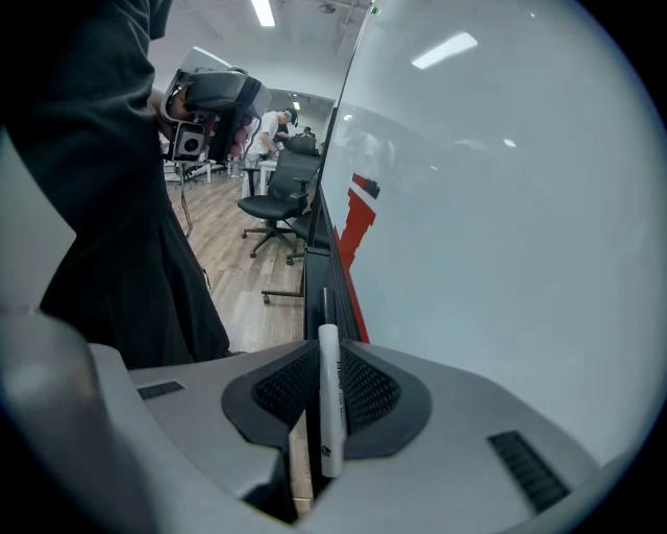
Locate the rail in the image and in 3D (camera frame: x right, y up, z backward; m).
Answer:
(312, 251), at (-0.032, 0.018, -0.222)

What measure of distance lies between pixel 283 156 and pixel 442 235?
6.059ft

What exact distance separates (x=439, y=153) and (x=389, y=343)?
11.6cm

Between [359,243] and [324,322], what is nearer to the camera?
[324,322]

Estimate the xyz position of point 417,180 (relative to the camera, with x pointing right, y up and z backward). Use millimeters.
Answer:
(51, 52, -85)

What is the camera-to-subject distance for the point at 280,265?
1.374 m

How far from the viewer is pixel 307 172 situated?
1481mm

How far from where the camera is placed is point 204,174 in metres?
2.858

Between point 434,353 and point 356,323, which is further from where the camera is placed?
point 356,323

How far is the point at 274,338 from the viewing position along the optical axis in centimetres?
87.5

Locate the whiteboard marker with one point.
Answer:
(328,411)

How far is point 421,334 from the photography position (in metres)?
0.071

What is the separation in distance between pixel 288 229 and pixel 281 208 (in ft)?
1.144

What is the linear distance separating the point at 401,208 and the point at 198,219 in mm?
2329

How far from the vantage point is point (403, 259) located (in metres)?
0.093

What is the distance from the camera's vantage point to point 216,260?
1178mm

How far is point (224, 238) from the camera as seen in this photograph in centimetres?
142.0

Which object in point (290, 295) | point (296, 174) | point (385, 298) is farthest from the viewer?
point (296, 174)

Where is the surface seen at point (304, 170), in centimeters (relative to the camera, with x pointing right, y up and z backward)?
(-30.7, 97.3, -147.4)
